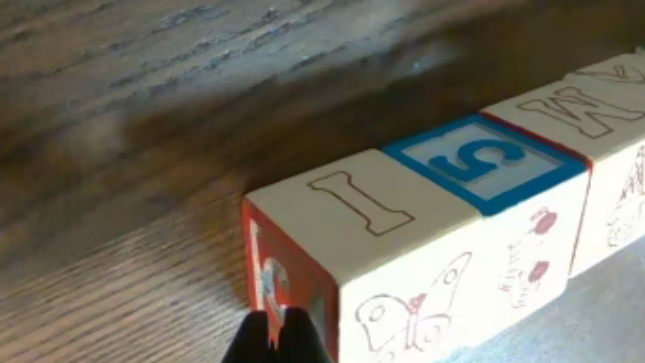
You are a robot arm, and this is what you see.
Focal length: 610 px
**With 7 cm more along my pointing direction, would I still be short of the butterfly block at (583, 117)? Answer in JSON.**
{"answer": false}

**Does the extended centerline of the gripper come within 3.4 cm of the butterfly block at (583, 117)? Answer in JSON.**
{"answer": false}

